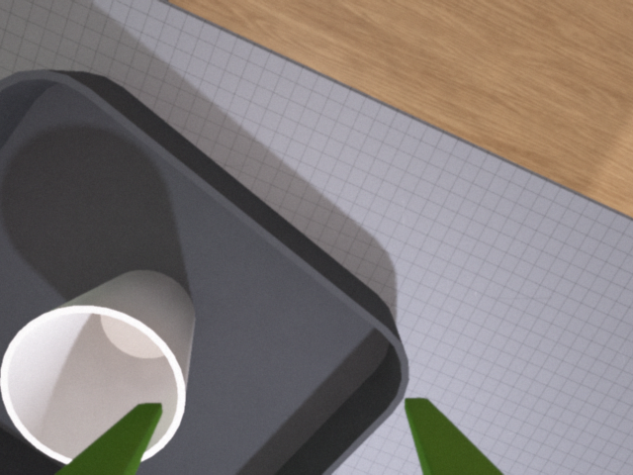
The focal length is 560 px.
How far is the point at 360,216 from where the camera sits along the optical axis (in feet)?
1.070

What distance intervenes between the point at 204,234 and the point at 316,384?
117 mm

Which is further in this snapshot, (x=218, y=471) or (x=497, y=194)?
(x=218, y=471)

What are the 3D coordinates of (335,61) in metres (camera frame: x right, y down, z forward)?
(0.034, -0.305, 0.976)

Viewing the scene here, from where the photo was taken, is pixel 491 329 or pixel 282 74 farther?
pixel 491 329

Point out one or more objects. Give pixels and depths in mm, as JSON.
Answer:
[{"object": "tray", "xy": [92, 221], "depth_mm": 322}, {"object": "cup", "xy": [101, 363], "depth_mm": 321}]

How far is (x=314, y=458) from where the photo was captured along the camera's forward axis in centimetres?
33.6

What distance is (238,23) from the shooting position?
958 millimetres

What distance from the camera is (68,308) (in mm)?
244

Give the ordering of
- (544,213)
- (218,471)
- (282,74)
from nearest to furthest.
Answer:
(282,74), (544,213), (218,471)

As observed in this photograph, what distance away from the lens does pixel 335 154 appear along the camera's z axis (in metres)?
0.316

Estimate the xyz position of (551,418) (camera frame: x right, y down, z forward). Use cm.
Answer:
(15.1, 11.6, 36.2)

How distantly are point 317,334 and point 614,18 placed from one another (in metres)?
0.910

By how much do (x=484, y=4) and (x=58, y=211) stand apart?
2.804 feet

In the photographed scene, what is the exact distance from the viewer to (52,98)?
11.97 inches

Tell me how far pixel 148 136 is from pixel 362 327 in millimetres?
166

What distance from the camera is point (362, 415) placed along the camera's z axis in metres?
0.323

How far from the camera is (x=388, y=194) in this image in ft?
1.059
